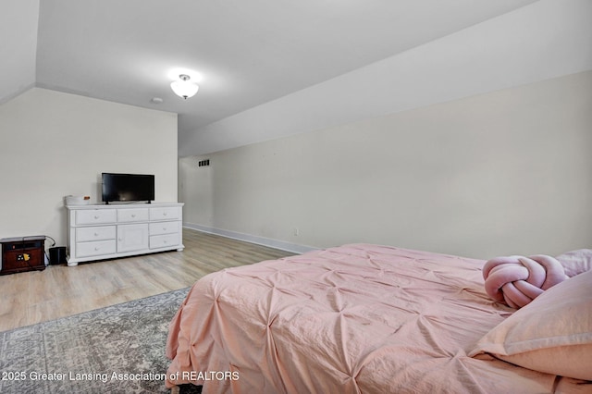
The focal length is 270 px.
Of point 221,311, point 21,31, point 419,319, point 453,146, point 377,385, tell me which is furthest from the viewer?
point 453,146

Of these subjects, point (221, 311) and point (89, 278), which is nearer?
point (221, 311)

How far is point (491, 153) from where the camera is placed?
297 centimetres

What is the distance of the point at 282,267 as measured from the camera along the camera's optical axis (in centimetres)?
176

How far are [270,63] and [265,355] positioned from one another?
3240 millimetres

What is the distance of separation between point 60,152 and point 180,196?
14.8 ft

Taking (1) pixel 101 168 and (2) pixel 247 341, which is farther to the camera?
(1) pixel 101 168

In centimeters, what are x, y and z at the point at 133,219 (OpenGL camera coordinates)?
(-272, -38, -460)

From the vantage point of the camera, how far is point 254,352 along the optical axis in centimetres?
109

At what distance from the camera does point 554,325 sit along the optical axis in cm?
70

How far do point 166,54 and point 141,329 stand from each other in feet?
9.45

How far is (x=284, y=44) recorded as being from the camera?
9.68ft

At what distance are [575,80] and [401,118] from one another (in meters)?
1.66

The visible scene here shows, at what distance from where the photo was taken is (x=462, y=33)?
260cm

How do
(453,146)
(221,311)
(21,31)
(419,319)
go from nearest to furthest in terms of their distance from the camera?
(419,319) → (221,311) → (21,31) → (453,146)

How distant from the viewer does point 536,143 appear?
2697mm

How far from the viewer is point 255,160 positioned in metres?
6.05

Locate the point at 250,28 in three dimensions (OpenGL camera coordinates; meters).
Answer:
(-0.44, 1.64, -2.66)

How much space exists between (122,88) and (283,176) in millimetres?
2976

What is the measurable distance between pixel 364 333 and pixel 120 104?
5.55 m

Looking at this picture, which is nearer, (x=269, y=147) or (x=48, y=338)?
(x=48, y=338)

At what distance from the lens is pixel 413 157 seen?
3625 mm

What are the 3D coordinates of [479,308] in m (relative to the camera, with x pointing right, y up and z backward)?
(0.76, -0.46, -1.14)
